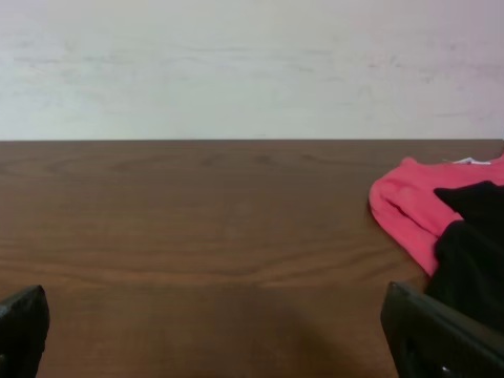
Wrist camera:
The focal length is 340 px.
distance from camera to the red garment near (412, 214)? 404 millimeters
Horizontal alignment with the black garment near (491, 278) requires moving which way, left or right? right
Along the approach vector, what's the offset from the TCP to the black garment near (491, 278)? 178 millimeters
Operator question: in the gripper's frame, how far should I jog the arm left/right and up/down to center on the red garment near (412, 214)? right 237 millimeters, then down 126 millimeters
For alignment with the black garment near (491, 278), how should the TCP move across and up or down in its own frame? right 257 millimeters, then down 134 millimeters
